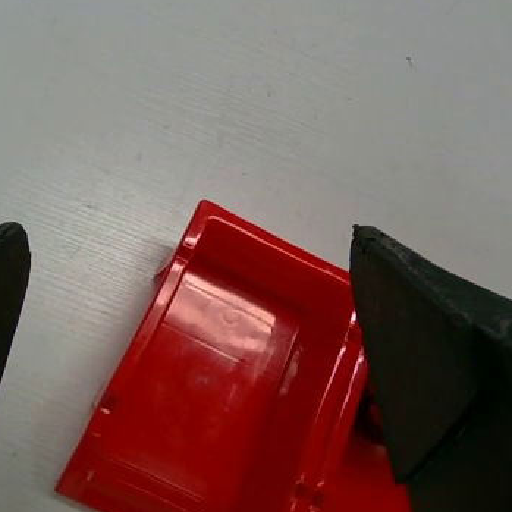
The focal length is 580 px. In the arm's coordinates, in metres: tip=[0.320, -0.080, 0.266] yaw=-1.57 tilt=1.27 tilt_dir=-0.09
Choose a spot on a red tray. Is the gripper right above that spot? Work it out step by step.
Red tray: at (223, 417)
Where the gripper would land: (96, 334)
Offset right in the picture ≈ 0.085 m
Offset up in the picture ≈ -0.051 m
Picture right, in the arm's axes = (cos(yaw), sin(yaw)) = (cos(-1.57), sin(-1.57)) = (0.001, -1.000)
Picture up, in the arm's axes = (-sin(yaw), cos(yaw)) = (1.000, 0.001)
Move = offset right · picture right + offset up · picture up = 0.085 · (0.001, -1.000) + (-0.051) · (1.000, 0.001) = (-0.051, -0.085) m
Goal = tip + move = (0.320, -0.080) + (-0.051, -0.085) = (0.269, -0.165) m
Length of the move = √((-0.051)² + (-0.085)²) = 0.099 m
Lined up (within 0.02 m)? 0.099 ≥ 0.02, so no
